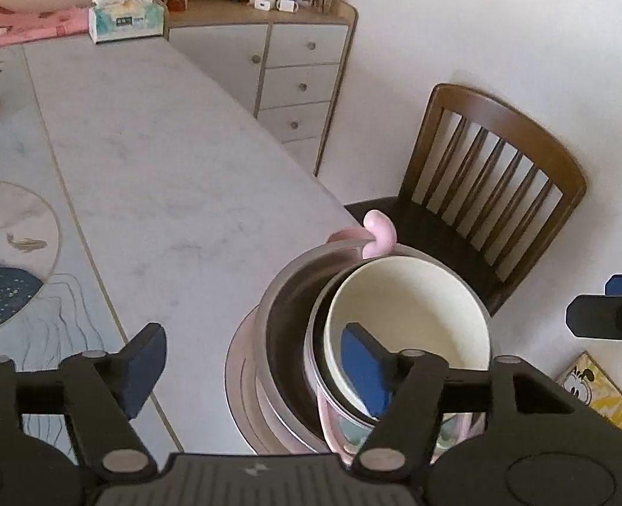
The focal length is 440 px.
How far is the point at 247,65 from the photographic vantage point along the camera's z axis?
1.104 m

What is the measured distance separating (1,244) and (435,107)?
0.973 meters

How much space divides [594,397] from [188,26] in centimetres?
130.9

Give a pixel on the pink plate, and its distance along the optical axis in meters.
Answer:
(238, 381), 0.315 meters

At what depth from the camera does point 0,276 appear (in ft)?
1.152

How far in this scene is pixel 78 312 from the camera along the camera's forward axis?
35.3cm

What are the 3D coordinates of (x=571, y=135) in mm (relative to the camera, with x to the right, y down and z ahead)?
(601, -251, 844)

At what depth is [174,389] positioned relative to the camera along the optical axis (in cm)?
32.9

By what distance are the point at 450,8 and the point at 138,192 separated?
36.73 inches

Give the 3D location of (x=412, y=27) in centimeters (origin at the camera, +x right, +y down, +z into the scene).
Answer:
(30.0, -61.6, 108.3)

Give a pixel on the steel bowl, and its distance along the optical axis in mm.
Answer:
(289, 305), 321 mm

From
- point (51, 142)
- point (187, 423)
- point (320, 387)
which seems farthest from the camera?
point (51, 142)

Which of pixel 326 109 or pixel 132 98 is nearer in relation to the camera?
pixel 132 98

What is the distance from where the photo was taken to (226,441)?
0.310 meters

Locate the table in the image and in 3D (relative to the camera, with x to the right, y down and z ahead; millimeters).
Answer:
(154,164), at (-200, -114, 531)

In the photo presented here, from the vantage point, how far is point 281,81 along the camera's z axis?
3.994 ft

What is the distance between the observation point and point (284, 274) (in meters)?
0.328

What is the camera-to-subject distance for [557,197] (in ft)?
2.904

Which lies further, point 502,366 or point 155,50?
point 155,50

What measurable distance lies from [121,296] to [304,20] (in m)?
1.040

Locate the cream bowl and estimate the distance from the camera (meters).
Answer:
[411, 328], 0.295 meters
